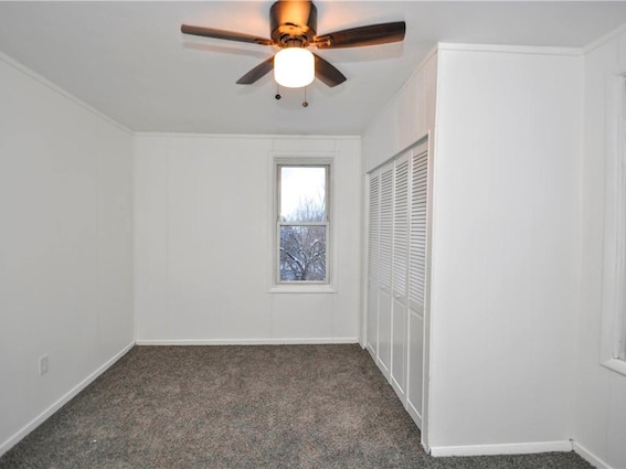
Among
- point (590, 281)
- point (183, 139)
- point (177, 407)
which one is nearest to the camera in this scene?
point (590, 281)

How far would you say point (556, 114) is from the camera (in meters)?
2.13

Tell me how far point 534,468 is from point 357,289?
2.31m

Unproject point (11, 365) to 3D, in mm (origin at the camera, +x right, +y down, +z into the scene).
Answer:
(-1867, 814, 2081)

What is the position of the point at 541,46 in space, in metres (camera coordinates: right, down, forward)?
(1.32, -1.09, 2.09)

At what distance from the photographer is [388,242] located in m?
3.13

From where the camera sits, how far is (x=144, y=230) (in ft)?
12.7

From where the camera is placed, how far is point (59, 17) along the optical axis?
1.68m

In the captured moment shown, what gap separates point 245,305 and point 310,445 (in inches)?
79.0

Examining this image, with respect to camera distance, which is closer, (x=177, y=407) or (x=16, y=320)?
(x=16, y=320)

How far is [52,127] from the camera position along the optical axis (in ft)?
8.10

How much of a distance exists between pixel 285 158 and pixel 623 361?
3.28 m

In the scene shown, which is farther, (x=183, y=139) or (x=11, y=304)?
(x=183, y=139)

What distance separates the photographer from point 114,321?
134 inches

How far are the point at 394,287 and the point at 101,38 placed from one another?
261 cm

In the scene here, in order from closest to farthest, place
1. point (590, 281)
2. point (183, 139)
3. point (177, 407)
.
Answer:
point (590, 281) < point (177, 407) < point (183, 139)

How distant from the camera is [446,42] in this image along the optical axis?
203cm

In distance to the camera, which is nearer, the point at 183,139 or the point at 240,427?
the point at 240,427

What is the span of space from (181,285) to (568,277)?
3508 mm

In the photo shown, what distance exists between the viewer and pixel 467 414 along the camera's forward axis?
2.14 meters

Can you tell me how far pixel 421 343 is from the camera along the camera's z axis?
7.70 ft

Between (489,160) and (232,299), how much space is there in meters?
2.95

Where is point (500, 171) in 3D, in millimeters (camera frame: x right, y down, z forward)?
(1103, -371, 2112)
